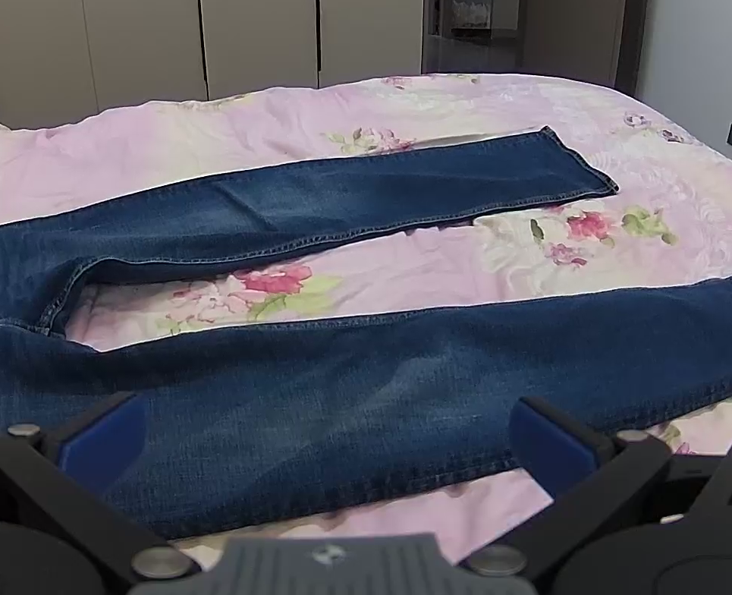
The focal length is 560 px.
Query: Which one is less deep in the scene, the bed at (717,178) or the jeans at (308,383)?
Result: The jeans
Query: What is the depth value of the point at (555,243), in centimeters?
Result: About 66.0 centimeters
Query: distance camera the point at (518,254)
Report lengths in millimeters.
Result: About 630 millimeters
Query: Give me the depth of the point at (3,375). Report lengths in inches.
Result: About 15.5 inches
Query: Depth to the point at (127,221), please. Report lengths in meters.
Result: About 0.643 meters
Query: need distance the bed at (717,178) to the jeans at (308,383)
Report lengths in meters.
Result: About 0.823 meters
